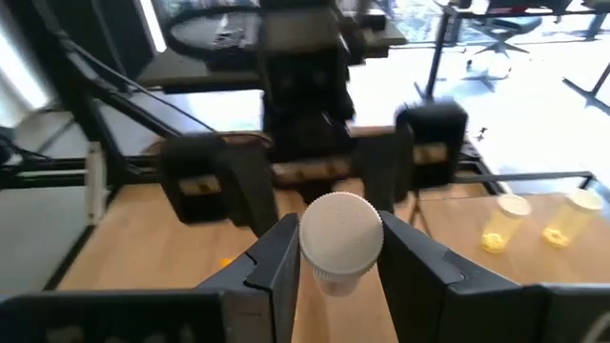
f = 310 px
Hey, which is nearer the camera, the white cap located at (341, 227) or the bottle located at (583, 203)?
The white cap
